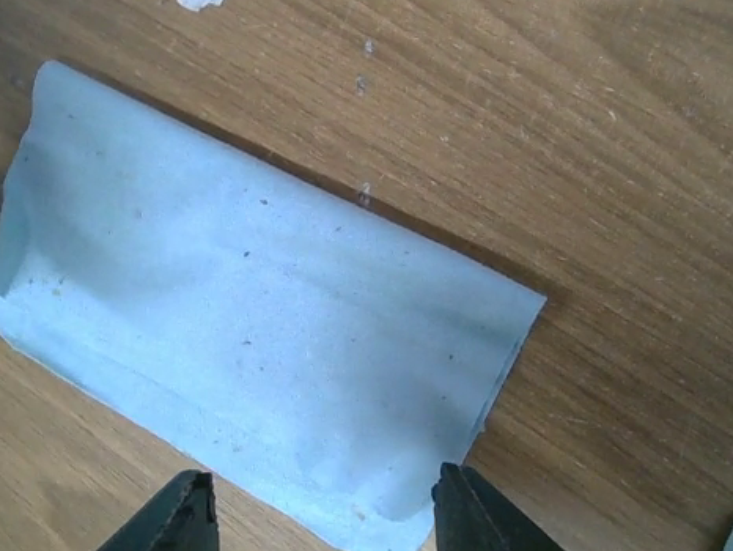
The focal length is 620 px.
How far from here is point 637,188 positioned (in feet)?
0.403

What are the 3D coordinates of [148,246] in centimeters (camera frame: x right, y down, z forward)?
(-5.5, -0.7, 15.1)

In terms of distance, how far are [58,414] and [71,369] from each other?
0.046ft

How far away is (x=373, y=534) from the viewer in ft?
0.448

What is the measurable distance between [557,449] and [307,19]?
10.8cm

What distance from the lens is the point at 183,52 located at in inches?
5.84

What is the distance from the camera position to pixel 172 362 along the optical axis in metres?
0.150

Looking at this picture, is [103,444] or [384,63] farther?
[103,444]

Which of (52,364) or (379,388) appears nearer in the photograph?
(379,388)

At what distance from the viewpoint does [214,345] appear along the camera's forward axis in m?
0.147

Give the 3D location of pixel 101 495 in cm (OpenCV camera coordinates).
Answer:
(-7.0, 5.8, 15.7)

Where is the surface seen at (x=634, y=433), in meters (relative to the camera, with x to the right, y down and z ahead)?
(0.053, 0.031, 0.124)

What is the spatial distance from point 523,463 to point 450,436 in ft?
0.051

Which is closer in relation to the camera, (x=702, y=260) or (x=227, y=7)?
(x=702, y=260)

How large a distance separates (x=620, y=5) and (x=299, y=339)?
0.095 meters

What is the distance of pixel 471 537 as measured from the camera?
77 millimetres

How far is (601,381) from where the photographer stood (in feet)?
0.410

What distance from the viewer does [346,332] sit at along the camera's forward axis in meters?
0.138

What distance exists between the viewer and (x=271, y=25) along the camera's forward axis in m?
0.142

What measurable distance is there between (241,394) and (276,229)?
0.132 ft

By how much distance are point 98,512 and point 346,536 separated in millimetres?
70
